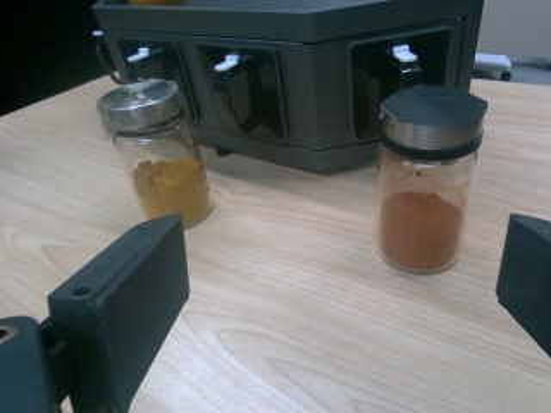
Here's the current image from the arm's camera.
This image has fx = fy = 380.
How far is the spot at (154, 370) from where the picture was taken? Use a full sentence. In camera coordinates, the spot at (154, 370) has a depth of 23.3 cm.
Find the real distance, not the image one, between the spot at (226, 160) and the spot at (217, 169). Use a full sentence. A string stretched from the spot at (226, 160) to the spot at (217, 169) would measure 2.0 cm.
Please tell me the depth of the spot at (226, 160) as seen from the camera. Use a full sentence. Measured from the camera, the spot at (226, 160) is 43.5 cm away.
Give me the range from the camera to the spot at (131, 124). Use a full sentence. From the viewpoint of this photo, the spot at (131, 124) is 28.5 cm away.
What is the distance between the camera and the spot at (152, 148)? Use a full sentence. The z-distance from the camera to the spot at (152, 148) is 29.7 cm.
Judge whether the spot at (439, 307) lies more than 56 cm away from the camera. No
